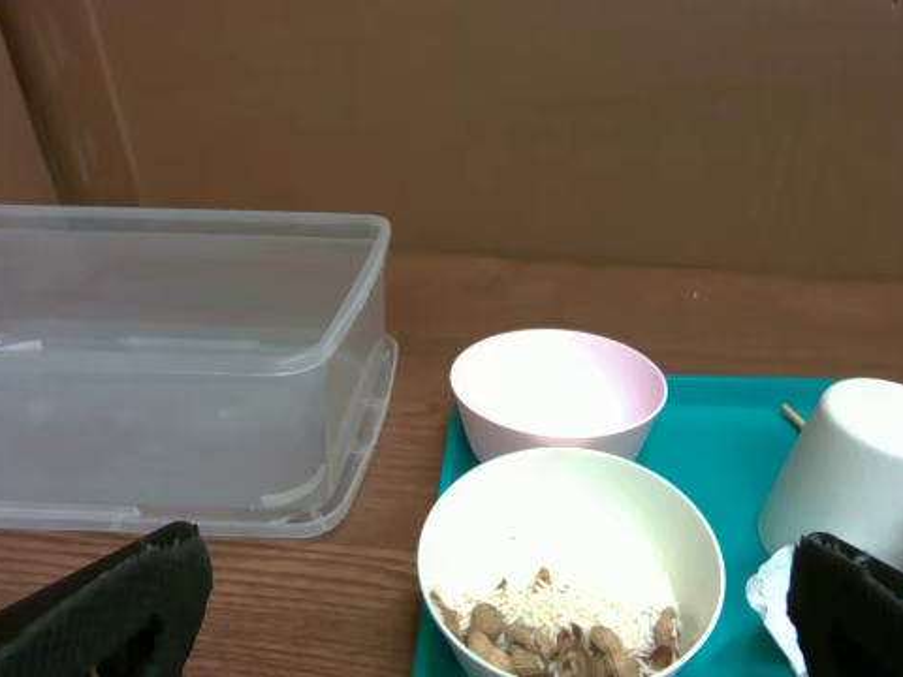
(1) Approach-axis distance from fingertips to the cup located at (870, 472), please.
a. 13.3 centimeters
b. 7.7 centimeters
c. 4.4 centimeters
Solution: a. 13.3 centimeters
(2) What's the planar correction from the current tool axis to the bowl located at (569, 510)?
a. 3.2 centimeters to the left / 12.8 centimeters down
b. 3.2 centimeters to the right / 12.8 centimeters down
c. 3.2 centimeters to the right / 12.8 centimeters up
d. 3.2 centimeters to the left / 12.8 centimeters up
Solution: b. 3.2 centimeters to the right / 12.8 centimeters down
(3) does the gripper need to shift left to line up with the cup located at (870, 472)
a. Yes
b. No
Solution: b. No
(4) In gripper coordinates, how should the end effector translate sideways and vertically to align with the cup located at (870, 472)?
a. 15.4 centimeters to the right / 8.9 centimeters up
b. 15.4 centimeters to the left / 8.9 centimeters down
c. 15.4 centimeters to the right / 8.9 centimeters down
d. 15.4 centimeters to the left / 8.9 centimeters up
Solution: c. 15.4 centimeters to the right / 8.9 centimeters down
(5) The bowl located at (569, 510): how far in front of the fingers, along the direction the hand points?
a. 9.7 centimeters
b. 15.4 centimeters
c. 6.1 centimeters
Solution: b. 15.4 centimeters
